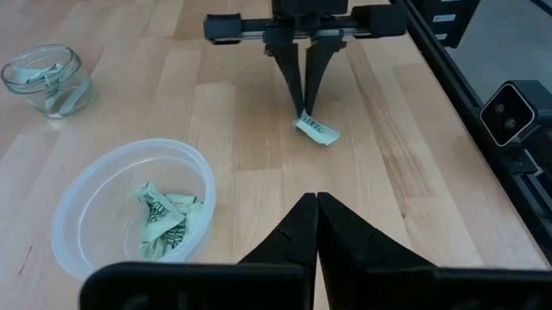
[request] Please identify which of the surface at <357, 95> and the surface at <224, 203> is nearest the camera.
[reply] surface at <224, 203>
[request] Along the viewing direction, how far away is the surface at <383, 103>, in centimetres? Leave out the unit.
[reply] 30.9
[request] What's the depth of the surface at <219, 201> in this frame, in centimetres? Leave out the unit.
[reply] 24.8
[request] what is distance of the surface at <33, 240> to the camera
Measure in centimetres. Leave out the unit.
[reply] 23.6
